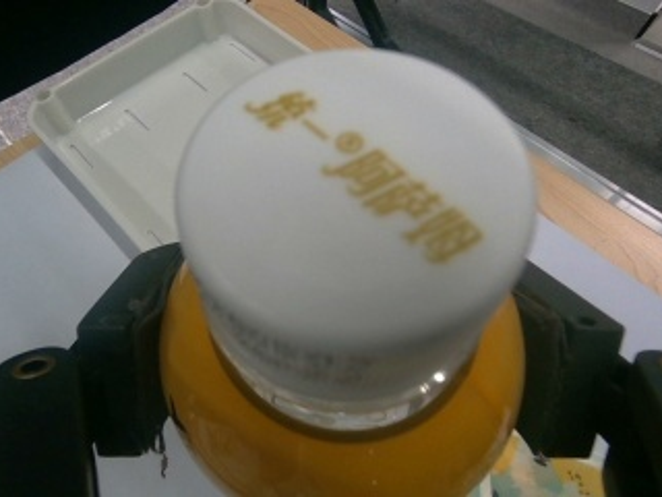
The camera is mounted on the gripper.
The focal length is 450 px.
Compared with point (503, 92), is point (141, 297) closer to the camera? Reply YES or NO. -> YES.
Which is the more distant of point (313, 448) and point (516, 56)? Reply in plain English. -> Point (516, 56), I'd say.
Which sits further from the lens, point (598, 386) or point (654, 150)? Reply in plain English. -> My answer is point (654, 150).
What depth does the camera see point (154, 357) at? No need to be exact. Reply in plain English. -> Around 7 centimetres.
